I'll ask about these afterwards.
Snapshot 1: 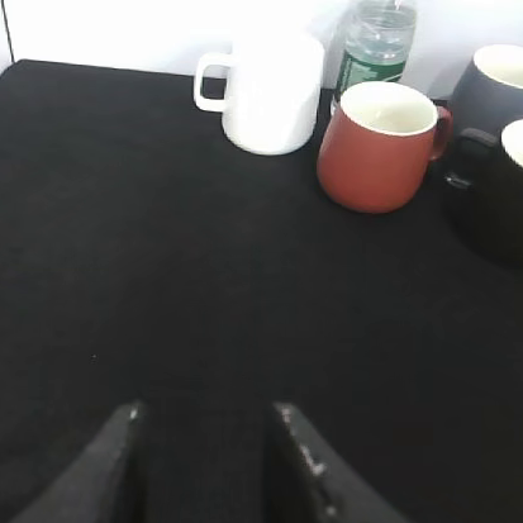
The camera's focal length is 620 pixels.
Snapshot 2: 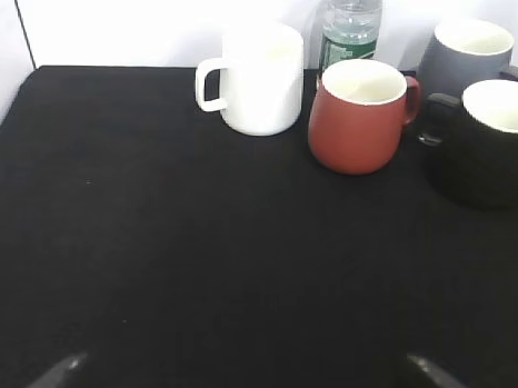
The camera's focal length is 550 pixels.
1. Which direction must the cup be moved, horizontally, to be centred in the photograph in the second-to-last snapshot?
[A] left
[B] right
A
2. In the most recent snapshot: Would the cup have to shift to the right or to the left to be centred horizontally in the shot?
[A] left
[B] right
A
